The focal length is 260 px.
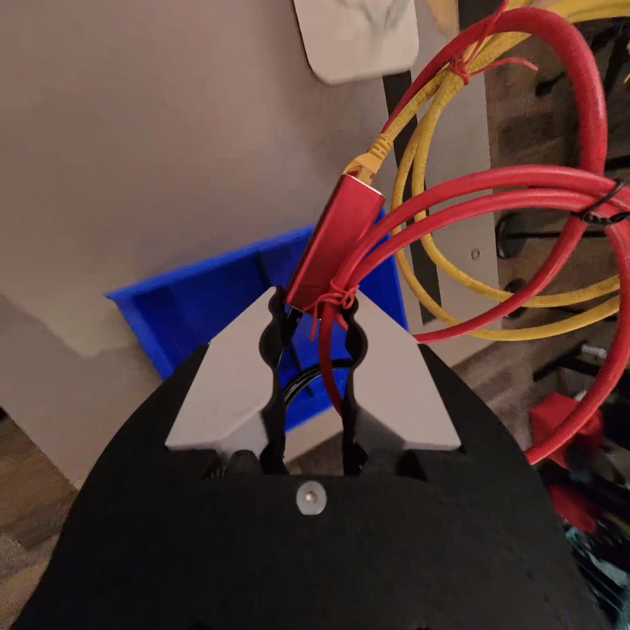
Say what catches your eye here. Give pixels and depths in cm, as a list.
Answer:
- bench (153, 136): 28.8 cm
- blue bin (204, 292): 34.0 cm

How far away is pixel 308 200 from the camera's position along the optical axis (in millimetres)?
362

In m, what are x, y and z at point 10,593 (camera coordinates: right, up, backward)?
(-1.161, -1.061, -1.009)

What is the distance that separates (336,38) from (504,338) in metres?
0.40

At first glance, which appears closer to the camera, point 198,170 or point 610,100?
point 198,170

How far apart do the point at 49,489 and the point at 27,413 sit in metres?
1.08

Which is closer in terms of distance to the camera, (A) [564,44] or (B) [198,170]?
(A) [564,44]

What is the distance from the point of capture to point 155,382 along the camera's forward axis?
0.34 meters

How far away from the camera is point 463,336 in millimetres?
530

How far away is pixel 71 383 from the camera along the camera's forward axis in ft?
1.02

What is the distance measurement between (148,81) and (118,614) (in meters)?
0.40

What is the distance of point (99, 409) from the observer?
1.080ft

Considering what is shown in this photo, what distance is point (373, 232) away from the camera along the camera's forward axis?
0.10m

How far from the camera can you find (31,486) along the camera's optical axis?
0.96 m

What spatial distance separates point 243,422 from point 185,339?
315 millimetres

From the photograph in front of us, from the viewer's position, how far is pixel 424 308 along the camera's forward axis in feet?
1.57

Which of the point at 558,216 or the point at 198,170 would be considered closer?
the point at 198,170

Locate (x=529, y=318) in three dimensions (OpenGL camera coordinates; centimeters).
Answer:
(138.7, -2.0, -171.2)
